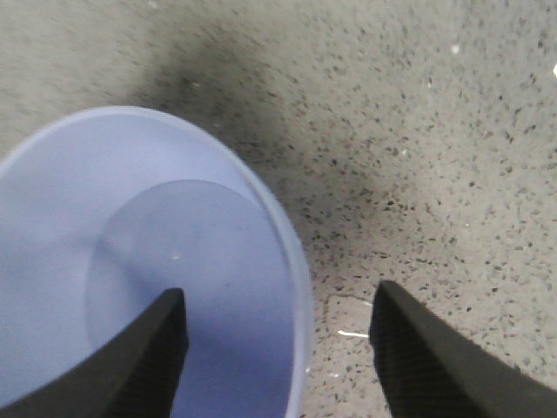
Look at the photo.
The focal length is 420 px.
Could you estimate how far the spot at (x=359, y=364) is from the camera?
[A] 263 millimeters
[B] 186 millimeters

B

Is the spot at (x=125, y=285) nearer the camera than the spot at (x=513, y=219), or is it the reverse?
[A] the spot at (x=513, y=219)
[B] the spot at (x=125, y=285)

A

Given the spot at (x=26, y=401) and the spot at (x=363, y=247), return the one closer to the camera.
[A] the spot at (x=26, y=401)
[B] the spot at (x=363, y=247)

A

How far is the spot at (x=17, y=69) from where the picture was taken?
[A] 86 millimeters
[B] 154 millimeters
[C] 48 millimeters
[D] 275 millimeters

D

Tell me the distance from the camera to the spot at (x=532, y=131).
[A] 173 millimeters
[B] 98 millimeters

A

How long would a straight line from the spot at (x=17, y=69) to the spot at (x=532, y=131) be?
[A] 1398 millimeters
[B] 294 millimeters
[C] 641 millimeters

B

